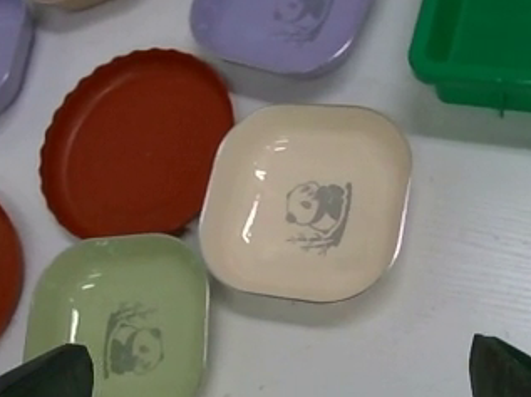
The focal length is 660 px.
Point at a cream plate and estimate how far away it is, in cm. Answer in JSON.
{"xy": [305, 205], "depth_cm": 48.8}
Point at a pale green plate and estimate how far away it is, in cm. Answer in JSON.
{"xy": [126, 297], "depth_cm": 50.6}
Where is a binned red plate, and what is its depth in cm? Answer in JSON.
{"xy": [134, 138], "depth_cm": 54.6}
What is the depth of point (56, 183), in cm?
54.8
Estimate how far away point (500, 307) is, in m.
0.432
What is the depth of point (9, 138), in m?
0.585
